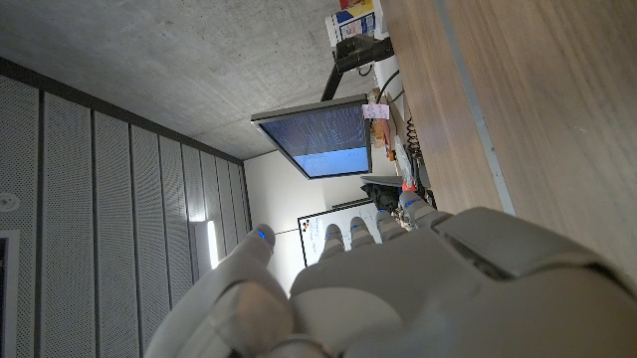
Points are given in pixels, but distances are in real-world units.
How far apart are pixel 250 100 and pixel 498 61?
5.509 feet

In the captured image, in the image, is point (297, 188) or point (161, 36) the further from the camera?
point (297, 188)

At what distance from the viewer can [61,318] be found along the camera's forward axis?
1010 mm

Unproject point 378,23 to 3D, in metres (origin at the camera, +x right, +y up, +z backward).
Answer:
(0.208, 0.541, -0.777)

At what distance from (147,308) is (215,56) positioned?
143.8 cm

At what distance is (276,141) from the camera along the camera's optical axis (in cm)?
85.1

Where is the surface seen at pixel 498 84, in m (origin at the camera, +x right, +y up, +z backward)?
(0.164, 0.090, -0.203)

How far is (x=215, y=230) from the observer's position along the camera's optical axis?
79.56 inches

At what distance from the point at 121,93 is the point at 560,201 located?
1898 mm

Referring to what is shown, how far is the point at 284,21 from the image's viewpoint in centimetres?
109.5

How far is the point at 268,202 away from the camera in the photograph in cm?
251.3

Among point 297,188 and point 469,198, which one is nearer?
point 469,198

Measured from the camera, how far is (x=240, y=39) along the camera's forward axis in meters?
1.145

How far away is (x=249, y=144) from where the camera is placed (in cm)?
233.5

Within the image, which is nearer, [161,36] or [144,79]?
[161,36]

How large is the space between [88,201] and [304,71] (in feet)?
4.644

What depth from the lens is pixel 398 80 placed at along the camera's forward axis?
755 mm

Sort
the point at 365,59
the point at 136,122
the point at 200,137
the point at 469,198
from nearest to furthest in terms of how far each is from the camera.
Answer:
the point at 469,198
the point at 365,59
the point at 136,122
the point at 200,137

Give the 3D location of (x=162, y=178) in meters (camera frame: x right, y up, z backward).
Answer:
(-1.162, 0.079, -1.635)

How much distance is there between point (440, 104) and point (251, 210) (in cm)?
245.2

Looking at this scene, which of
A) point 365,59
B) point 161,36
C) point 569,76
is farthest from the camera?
point 161,36

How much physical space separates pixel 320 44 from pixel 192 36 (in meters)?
0.666

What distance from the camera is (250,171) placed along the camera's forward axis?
263.2cm
